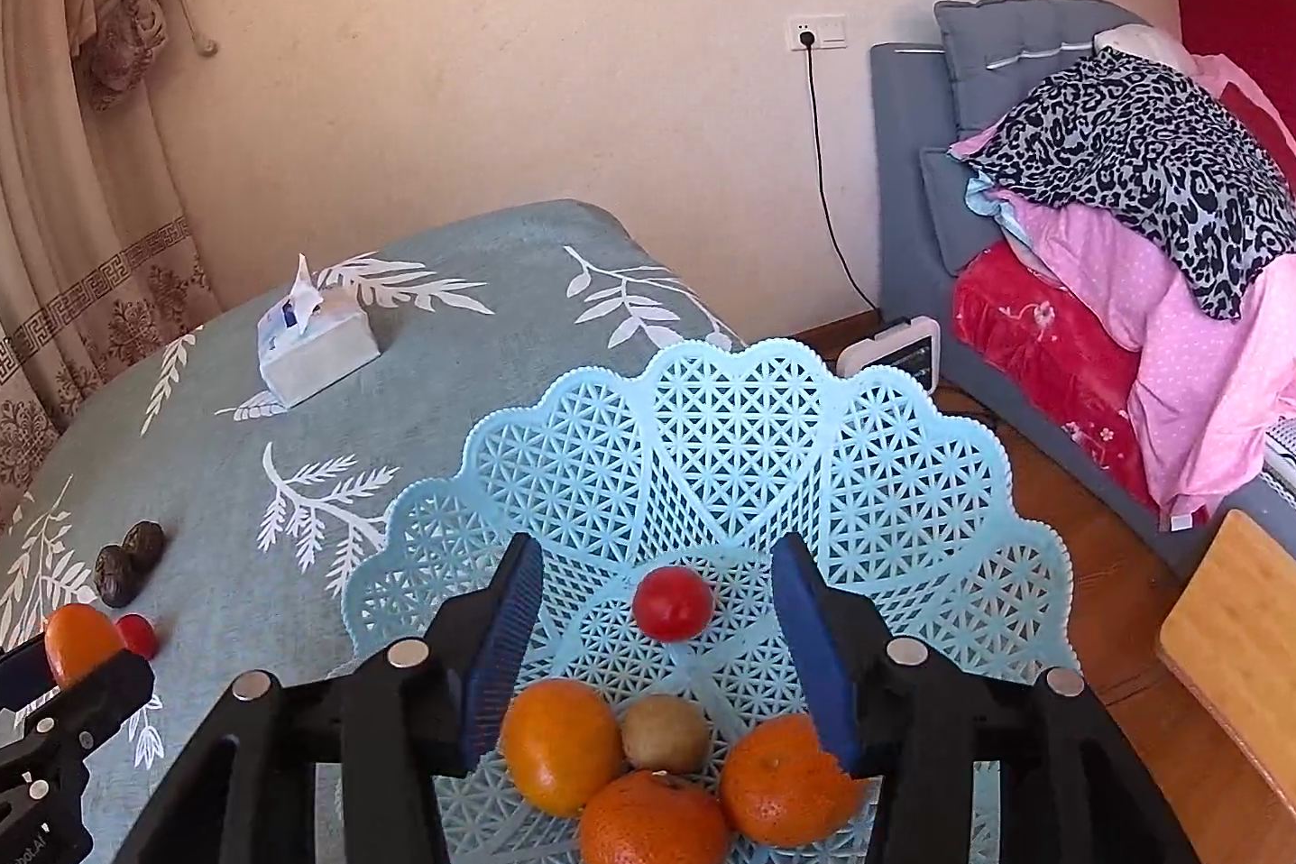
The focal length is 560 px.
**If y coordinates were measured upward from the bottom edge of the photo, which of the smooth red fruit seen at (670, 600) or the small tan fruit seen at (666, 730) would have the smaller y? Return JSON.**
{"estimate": "the small tan fruit"}

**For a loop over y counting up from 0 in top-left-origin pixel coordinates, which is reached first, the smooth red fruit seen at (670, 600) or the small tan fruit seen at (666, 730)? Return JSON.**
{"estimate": "the smooth red fruit"}

